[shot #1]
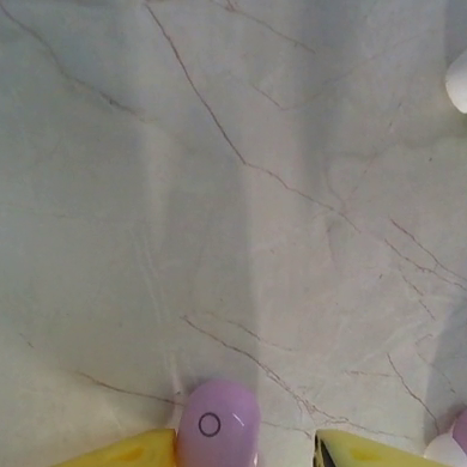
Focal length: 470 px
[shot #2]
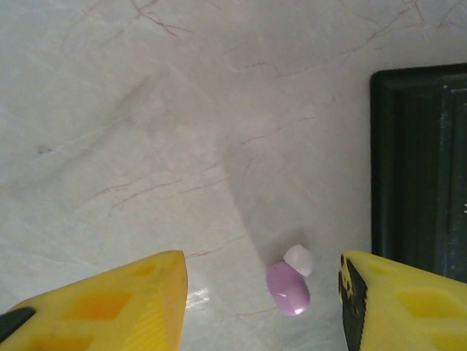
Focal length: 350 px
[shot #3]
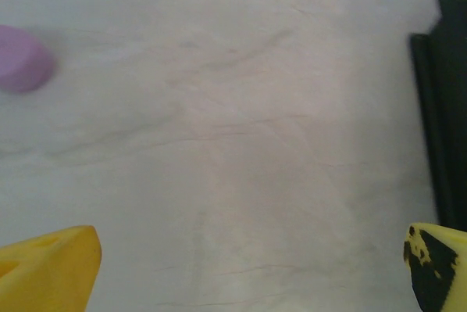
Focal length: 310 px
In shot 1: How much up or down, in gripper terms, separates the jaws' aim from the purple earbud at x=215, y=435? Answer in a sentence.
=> In gripper coordinates, the vertical delta from the gripper's pointing axis to the purple earbud at x=215, y=435 is 0.9 centimeters up.
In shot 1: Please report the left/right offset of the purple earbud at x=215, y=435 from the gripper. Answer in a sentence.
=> The side offset from the fingertips to the purple earbud at x=215, y=435 works out to 0.6 centimeters left.
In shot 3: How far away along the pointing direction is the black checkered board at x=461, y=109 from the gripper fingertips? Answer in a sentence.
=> Counting only the direction the gripper points, the black checkered board at x=461, y=109 is ahead of the jaw tips by 7.3 centimeters.
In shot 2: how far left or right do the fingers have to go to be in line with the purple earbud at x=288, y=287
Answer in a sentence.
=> With respect to the gripper tips, the lateral displacement of the purple earbud at x=288, y=287 is 1.1 centimeters right.
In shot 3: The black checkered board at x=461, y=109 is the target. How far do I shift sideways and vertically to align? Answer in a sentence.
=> Aiming the tool tip at the black checkered board at x=461, y=109 without moving forward requires 10.6 centimeters right and 1.2 centimeters up.
